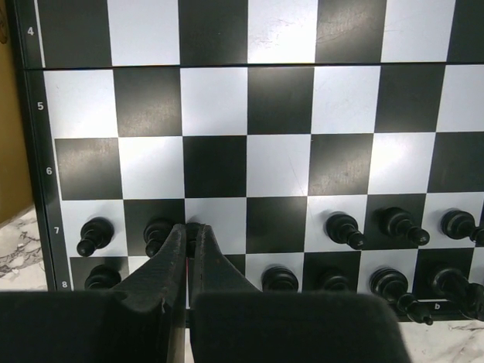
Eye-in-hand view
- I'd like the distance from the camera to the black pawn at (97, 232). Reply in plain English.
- From where the picture was taken, the black pawn at (97, 232) is about 168 millimetres away.
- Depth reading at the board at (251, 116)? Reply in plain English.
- The distance between the lens and the board at (251, 116) is 162 millimetres.
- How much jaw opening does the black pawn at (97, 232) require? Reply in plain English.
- The estimated width of the black pawn at (97, 232) is 15 millimetres.
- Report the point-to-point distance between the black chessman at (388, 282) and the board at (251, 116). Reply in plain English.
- Going straight from the black chessman at (388, 282) to the board at (251, 116) covers 114 millimetres.
